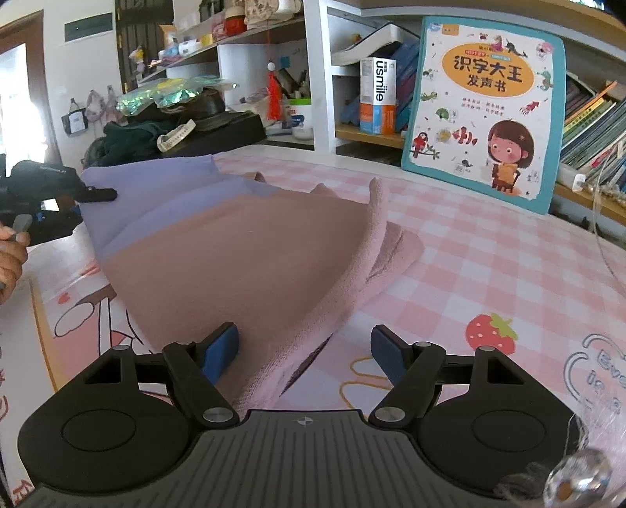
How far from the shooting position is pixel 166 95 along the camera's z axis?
560 mm

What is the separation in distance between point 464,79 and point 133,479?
50.0 cm

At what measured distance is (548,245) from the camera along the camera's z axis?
23.5 cm

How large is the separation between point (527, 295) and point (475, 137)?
0.873ft

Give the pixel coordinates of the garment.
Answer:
(243, 250)

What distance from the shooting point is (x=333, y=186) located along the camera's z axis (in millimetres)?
376

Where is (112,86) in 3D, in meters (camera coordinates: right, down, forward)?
(-1.621, -1.469, 1.737)

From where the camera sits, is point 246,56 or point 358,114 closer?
point 358,114

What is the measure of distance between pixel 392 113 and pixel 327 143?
138 millimetres

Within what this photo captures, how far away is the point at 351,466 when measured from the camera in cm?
4.3

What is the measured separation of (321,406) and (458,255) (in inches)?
7.05

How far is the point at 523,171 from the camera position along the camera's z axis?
0.992 ft

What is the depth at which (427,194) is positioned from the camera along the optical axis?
1.130ft

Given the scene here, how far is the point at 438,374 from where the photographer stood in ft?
0.234

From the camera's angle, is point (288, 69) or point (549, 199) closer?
point (549, 199)

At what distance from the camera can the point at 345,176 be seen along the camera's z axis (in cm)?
41.1

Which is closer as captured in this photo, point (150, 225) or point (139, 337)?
point (139, 337)

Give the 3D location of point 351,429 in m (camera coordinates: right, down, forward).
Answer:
(0.010, 0.035, 0.052)
